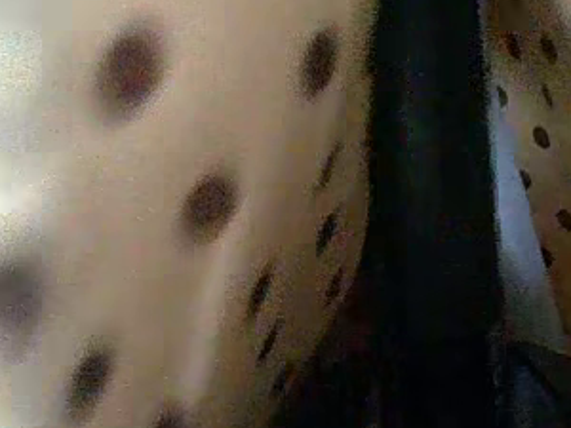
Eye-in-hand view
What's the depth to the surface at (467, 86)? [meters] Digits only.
0.079
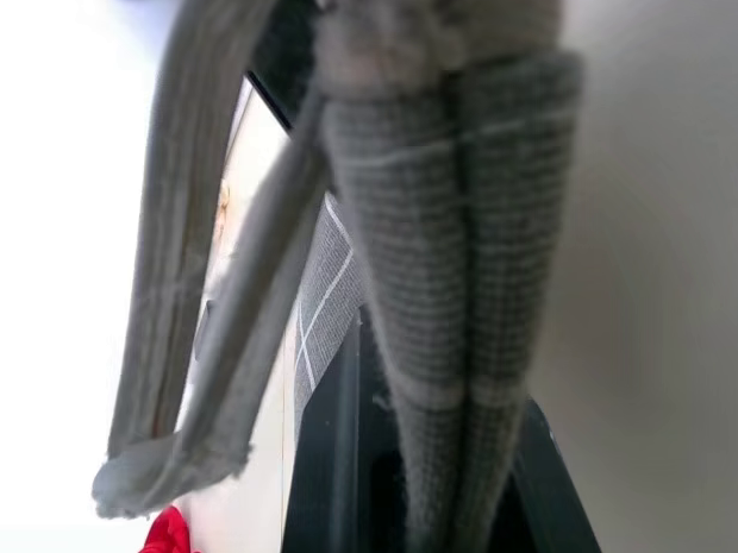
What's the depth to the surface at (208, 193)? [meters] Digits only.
0.070
